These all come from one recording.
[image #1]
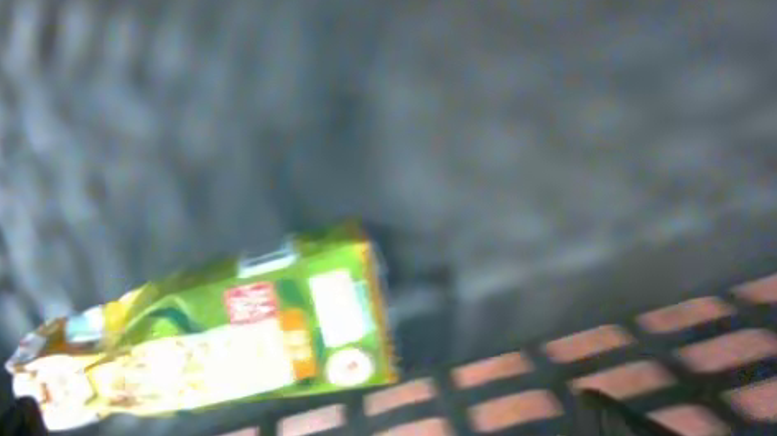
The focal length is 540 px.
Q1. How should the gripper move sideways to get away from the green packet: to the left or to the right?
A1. right

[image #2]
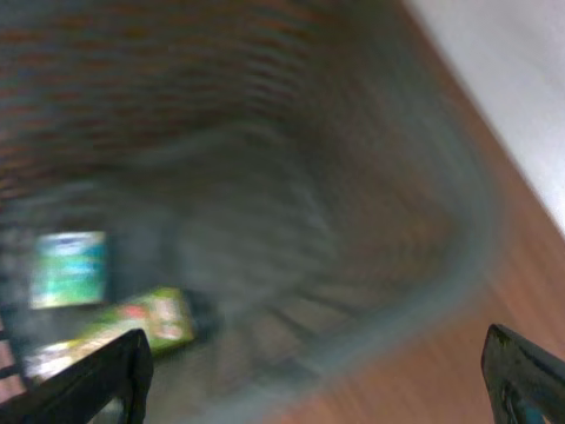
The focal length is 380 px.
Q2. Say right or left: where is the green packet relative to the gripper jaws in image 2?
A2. left

